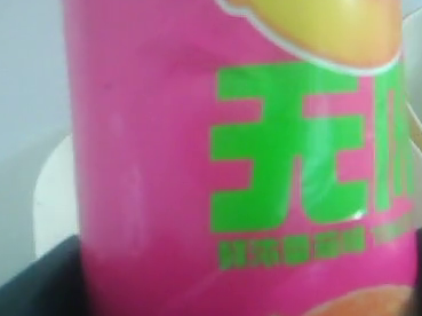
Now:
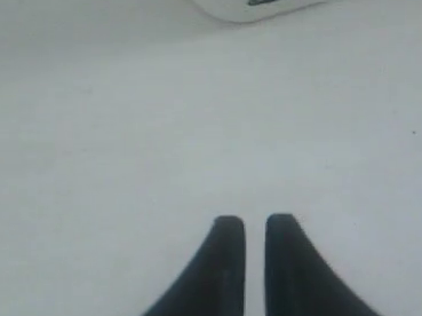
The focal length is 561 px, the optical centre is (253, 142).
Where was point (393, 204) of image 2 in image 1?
out of view
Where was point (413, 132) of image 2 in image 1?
out of view
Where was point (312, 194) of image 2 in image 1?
out of view
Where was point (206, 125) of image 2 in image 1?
out of view
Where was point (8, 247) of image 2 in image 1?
out of view
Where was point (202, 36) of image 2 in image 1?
out of view
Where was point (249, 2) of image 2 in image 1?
out of view
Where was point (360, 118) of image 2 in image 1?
out of view
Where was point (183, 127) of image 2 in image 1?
out of view
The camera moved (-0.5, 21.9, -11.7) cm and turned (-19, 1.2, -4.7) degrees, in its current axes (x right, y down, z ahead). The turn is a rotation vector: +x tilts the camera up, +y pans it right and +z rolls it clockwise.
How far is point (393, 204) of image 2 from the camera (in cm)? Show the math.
In image 1: out of view, so can't triangulate
Estimated depth ≈ 40.5 cm
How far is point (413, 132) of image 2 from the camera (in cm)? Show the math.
In image 1: out of view, so can't triangulate
Estimated depth ≈ 42.4 cm
